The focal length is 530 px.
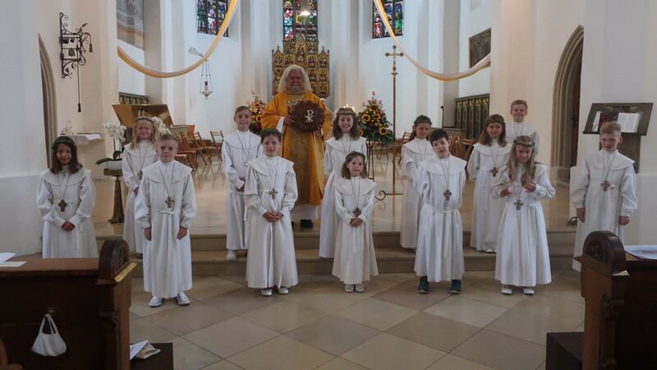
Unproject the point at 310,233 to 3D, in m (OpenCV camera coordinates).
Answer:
(-0.23, 0.60, 6.41)

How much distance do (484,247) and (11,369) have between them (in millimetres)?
5126

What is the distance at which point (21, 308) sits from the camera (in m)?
2.58

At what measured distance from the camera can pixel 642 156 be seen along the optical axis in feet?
19.6

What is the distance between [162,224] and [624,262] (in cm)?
364

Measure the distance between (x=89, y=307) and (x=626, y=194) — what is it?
4848mm

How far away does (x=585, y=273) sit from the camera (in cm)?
289

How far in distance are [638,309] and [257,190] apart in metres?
3.36

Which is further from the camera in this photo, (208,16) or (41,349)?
(208,16)

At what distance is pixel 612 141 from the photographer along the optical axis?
5.07 metres

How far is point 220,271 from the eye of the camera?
5883 mm

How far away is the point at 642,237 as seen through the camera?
594cm

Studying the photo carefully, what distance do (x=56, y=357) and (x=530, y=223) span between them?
418 centimetres

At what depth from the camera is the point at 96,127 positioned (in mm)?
11930

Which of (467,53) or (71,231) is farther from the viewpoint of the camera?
(467,53)

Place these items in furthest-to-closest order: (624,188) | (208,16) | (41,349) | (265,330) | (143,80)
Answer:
(208,16) > (143,80) > (624,188) > (265,330) > (41,349)

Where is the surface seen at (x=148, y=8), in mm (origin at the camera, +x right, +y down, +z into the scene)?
(-5767, -5636, 16812)

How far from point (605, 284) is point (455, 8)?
1698 centimetres

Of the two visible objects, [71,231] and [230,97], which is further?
[230,97]

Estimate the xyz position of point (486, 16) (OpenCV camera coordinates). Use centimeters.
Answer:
(462, -491, 1536)

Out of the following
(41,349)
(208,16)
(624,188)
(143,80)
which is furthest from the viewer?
(208,16)

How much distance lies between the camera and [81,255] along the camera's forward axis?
4930 mm

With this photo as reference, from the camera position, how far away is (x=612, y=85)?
6.11 metres
